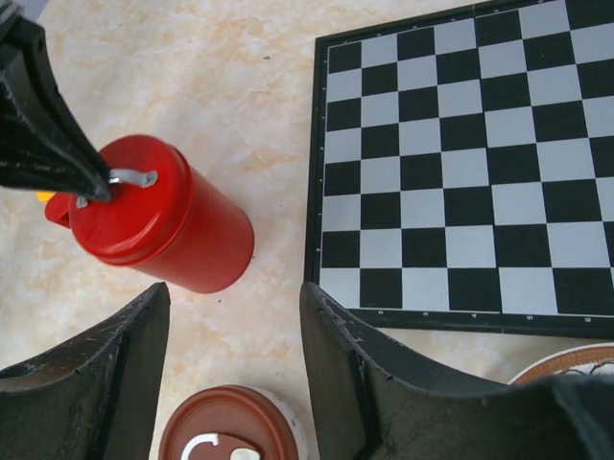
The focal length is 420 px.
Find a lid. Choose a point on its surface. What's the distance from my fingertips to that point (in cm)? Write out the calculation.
Where the fingertips would meet: pixel (234, 290), depth ~ 14.9 cm
Lid: pixel (226, 414), depth ~ 33.3 cm
Ahead = object depth - fingertip depth = 33.3 - 14.9 = 18.4 cm
Right of the fingertips ~ -1.1 cm
Down from the fingertips ~ 12.6 cm
Total distance = sqrt(ahead**2 + right**2 + down**2) = sqrt(18.4**2 + (-1.1)**2 + 12.6**2) = 22.3 cm
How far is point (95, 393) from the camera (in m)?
0.072
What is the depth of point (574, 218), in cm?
31.7
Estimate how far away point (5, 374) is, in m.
0.072
